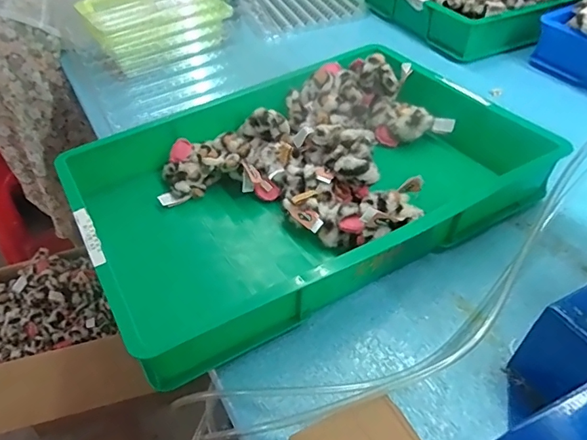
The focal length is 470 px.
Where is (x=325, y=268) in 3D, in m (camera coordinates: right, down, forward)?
(0.030, 0.048, 0.461)

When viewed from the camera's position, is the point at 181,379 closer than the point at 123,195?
Yes

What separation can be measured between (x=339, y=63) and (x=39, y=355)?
845 mm

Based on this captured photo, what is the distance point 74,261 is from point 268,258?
720 mm

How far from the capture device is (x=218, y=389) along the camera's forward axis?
1.526ft

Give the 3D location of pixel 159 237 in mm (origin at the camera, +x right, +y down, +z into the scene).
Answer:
(-175, 23, 594)

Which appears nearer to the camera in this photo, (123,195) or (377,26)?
(123,195)

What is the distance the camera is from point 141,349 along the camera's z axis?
0.39 m

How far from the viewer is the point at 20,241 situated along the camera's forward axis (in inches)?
55.74

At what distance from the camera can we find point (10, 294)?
1.05 m

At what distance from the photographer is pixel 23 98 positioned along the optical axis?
1.02 m

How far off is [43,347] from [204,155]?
2.098 feet

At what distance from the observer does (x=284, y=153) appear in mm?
637

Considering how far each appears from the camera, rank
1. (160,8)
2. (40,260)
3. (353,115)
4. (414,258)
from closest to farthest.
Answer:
(414,258), (353,115), (160,8), (40,260)

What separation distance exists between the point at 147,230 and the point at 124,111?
0.29 metres

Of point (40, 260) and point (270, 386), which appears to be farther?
point (40, 260)

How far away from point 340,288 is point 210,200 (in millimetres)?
240

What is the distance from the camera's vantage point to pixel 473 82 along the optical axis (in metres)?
0.90

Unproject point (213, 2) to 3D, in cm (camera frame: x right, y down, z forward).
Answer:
(-16.0, -43.2, 91.7)

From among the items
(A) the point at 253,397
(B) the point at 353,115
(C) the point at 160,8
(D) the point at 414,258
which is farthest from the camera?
(C) the point at 160,8

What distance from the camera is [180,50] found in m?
0.84

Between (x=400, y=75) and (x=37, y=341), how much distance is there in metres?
0.90

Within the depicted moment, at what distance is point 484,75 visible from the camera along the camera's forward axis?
0.91 metres
